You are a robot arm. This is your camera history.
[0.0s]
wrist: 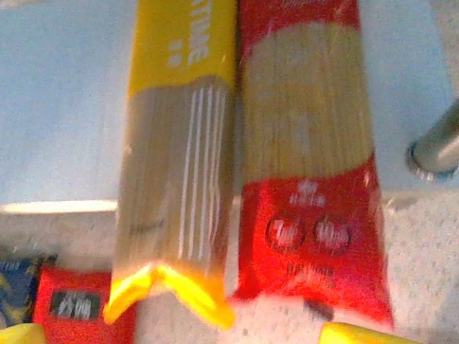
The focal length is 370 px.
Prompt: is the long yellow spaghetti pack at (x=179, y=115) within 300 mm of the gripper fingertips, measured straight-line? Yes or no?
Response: yes

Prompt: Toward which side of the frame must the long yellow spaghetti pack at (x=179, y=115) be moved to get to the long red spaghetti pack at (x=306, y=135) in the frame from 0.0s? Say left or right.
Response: right

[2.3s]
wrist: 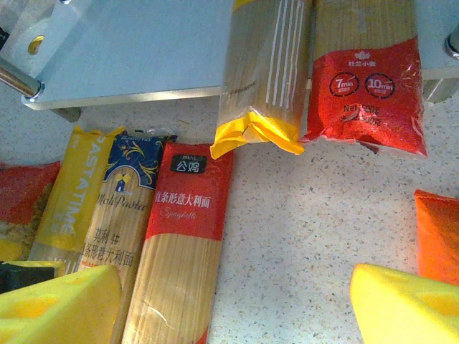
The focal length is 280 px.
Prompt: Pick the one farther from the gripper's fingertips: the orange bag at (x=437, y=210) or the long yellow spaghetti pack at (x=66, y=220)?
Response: the long yellow spaghetti pack

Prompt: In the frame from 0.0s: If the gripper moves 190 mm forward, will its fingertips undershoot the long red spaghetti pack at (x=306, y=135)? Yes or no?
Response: no

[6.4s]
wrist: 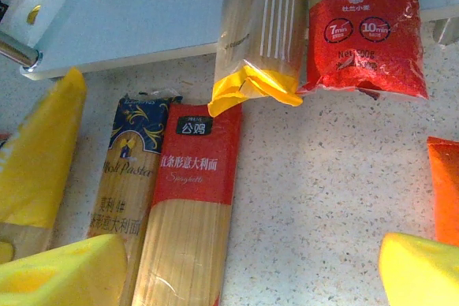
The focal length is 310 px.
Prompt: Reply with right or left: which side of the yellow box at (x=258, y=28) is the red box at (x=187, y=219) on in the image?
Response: left

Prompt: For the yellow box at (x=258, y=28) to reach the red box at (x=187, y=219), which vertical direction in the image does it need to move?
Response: down

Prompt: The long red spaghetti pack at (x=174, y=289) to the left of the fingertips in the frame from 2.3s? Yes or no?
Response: yes

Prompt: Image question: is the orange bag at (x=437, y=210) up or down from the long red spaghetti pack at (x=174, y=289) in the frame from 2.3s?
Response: up

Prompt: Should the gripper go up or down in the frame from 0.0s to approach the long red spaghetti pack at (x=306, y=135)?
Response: up

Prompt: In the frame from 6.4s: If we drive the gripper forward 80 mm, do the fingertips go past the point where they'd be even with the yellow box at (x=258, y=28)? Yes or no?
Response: no

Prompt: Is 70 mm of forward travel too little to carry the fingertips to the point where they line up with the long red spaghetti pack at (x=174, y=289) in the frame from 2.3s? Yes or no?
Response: yes

